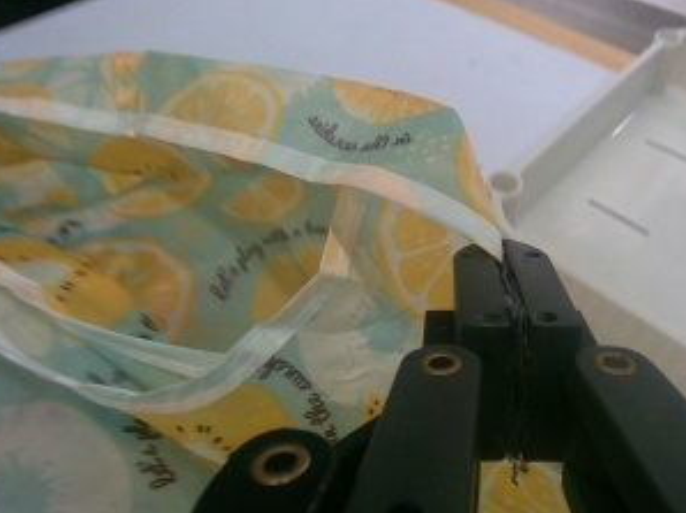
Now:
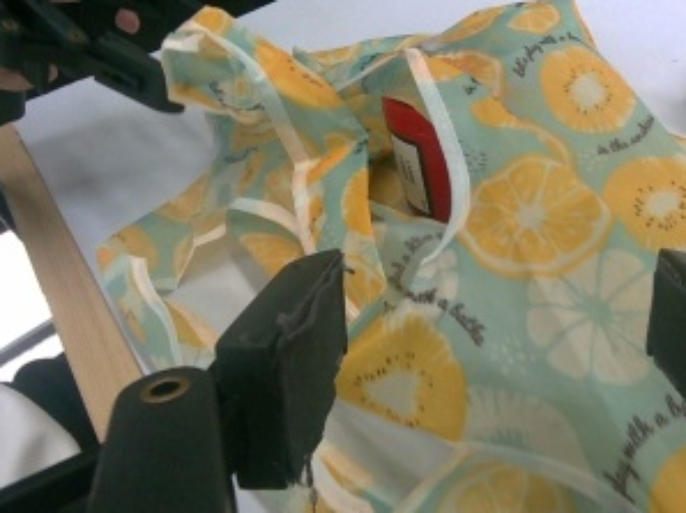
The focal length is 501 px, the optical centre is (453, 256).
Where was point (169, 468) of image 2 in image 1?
on the gripper
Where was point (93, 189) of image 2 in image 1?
out of view
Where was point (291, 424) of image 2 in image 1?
on the gripper
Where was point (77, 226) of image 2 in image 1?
out of view
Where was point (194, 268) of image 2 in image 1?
out of view
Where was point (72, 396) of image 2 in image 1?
out of view
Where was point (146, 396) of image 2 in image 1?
on the gripper
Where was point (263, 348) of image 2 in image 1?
on the gripper
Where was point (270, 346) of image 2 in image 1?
on the gripper
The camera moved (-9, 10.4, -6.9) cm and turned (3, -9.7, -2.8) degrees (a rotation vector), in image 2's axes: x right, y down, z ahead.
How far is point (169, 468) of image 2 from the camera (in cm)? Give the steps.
Match in image 1: it moves with the camera, so can't triangulate
Depth ≈ 5.2 cm
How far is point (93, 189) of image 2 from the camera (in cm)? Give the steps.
Match in image 1: out of view, so can't triangulate
Depth ≈ 32.9 cm
